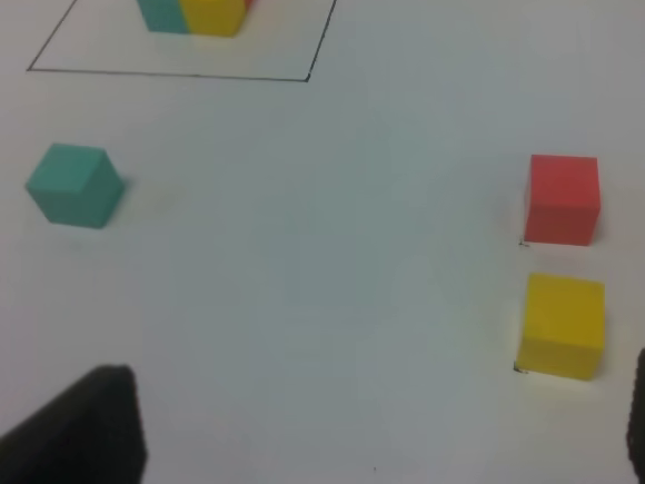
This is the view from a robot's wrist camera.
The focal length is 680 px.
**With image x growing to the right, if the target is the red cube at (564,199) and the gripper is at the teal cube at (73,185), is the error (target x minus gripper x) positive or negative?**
Positive.

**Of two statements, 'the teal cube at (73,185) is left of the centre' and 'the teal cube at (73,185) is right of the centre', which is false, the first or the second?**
The second.

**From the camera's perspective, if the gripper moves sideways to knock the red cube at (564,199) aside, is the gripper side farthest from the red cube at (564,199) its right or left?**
Left.

